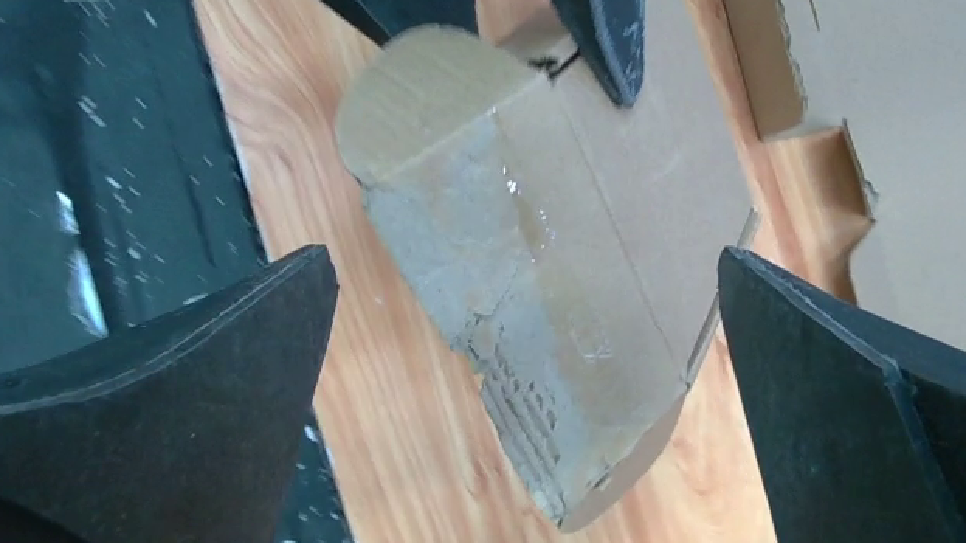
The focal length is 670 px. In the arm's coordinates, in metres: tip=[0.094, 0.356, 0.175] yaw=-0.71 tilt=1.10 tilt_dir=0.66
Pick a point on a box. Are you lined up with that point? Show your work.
Box: pixel (557, 204)
Spot straight below the gripper: (484, 268)
Offset right in the image ≈ 0.020 m
Offset up in the image ≈ 0.017 m
Image right, in the arm's axes = (cos(yaw), sin(yaw)) = (cos(-0.71), sin(-0.71)) = (0.758, -0.652)
Image up, in the arm's axes = (-sin(yaw), cos(yaw)) = (0.652, 0.758)
Move = offset right × image right + offset up × image up = 0.020 × (0.758, -0.652) + 0.017 × (0.652, 0.758) = (0.026, 0.000) m
New position = tip + move = (0.094, 0.356) + (0.026, 0.000) = (0.120, 0.356) m
Distance to move = √(0.026² + 0.000²) = 0.026 m
Lined up (within 0.02 m)? 0.026 ≥ 0.02, so no
